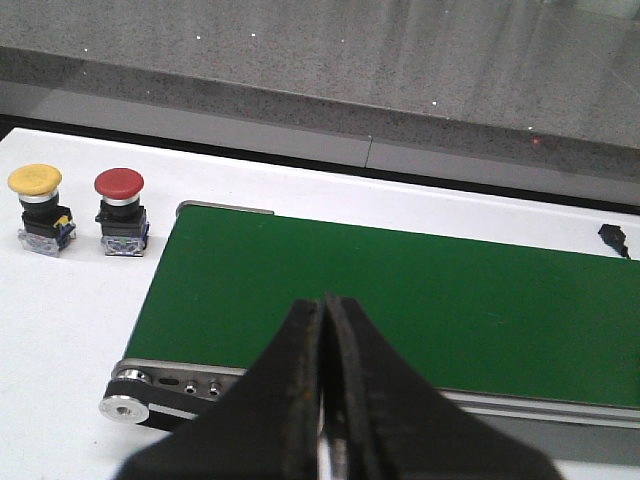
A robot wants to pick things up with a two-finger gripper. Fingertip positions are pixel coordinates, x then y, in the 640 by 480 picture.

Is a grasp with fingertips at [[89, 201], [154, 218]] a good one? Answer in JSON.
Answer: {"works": true}

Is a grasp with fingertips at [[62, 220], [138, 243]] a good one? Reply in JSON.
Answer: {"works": false, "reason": "slips"}

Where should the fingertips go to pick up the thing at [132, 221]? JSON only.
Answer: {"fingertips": [[84, 213], [159, 205]]}

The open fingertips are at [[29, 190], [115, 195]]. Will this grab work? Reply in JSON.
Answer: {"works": false, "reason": "blocked"}

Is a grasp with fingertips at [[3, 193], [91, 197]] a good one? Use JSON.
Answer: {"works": true}

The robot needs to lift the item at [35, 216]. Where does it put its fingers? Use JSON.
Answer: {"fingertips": [[1, 213], [81, 198]]}

